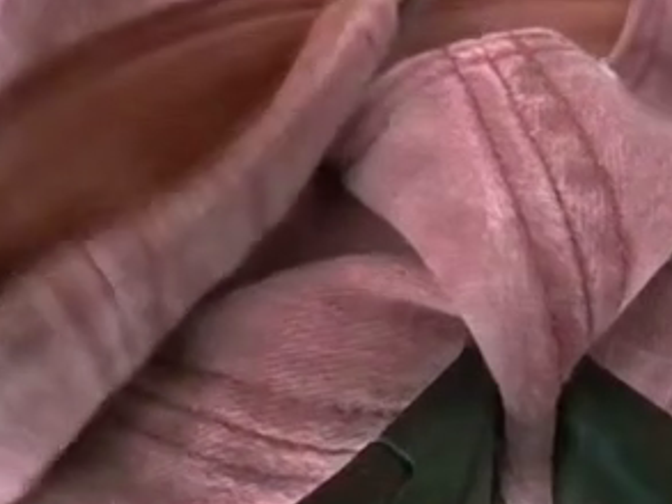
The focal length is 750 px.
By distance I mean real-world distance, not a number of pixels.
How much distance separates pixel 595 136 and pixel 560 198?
1.2 cm

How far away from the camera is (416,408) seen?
0.083 metres

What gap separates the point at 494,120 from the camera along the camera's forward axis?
107 millimetres

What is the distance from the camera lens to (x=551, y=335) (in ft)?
0.301

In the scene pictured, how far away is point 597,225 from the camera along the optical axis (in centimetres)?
9.7

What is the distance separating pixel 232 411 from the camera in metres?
0.119

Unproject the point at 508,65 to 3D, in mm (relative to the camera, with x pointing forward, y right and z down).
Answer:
(112, 27, -29)

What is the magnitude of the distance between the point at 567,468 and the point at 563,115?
51 millimetres

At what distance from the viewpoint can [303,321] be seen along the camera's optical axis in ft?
0.385

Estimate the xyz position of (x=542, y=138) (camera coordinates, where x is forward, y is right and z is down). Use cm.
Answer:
(10.4, 3.0, -1.6)

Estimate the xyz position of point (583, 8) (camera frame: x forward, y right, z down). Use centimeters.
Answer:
(13.9, 4.8, -4.8)

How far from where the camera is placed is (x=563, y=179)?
0.101 m

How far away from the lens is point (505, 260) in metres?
0.095

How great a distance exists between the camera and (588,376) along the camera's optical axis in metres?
0.090
